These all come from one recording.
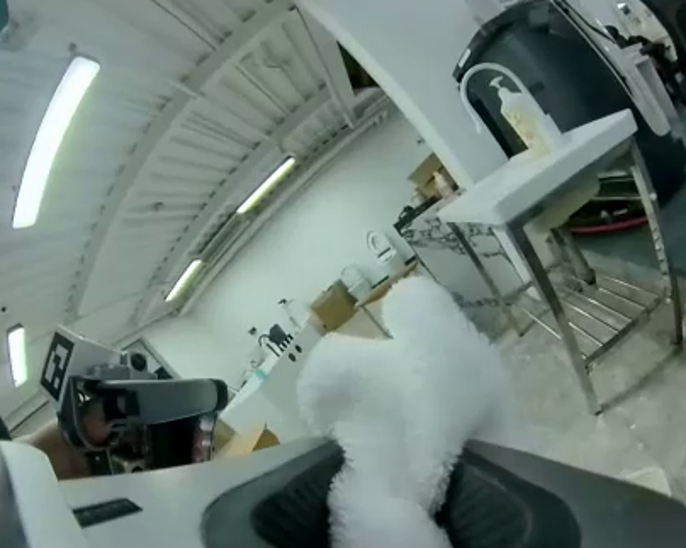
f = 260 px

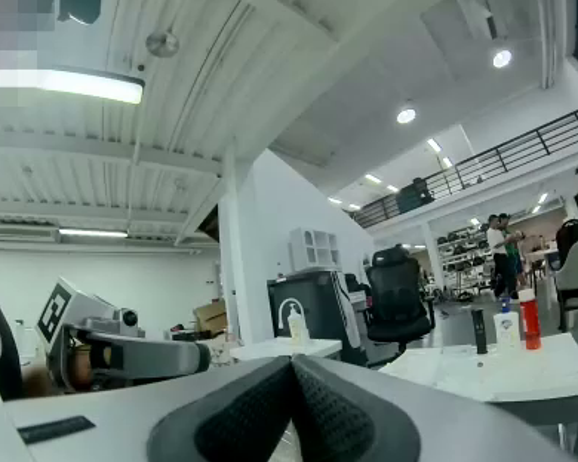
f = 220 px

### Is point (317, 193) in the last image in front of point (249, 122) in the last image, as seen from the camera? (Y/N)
N

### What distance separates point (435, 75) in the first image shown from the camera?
Looks like 1.13 metres.

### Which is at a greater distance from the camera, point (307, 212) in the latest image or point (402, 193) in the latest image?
Point (402, 193) in the latest image is more distant.

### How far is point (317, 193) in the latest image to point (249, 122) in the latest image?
Somewhere around 2.76 metres.

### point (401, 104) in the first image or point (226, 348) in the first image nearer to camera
Point (401, 104) in the first image, I think.

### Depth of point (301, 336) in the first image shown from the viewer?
About 3.14 metres.

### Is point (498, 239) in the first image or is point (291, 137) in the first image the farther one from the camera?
That would be point (291, 137) in the first image.

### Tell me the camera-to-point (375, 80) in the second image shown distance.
The depth is 4.63 metres.

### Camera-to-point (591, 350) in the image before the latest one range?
It's roughly 0.71 metres from the lens.

